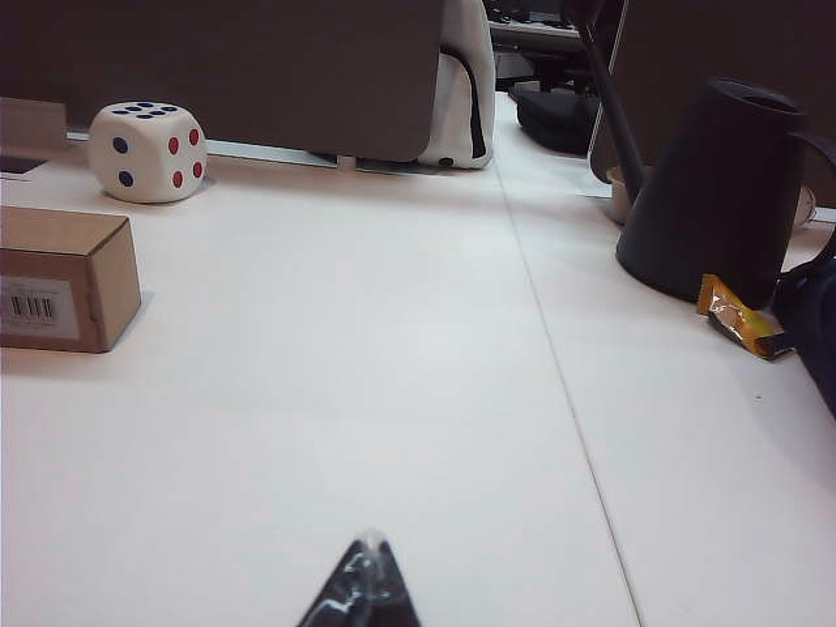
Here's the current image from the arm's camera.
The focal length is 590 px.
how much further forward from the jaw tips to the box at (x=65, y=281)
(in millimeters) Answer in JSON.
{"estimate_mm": 242}
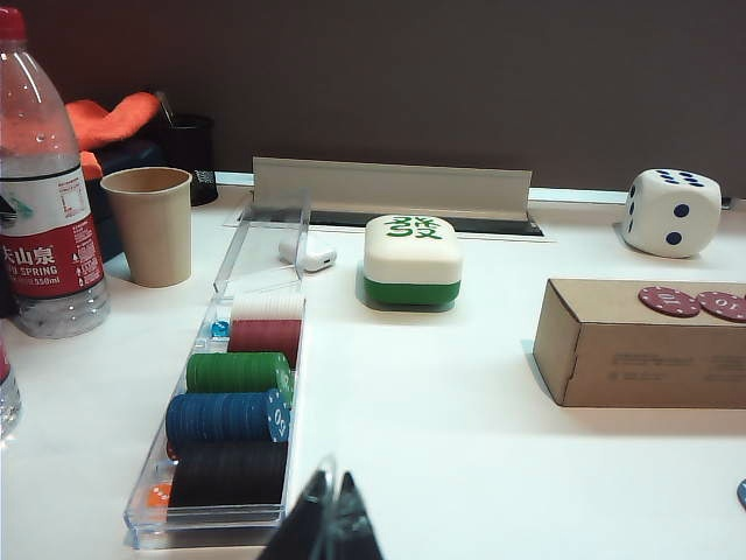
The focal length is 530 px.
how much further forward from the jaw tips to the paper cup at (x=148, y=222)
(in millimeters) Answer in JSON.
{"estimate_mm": 358}
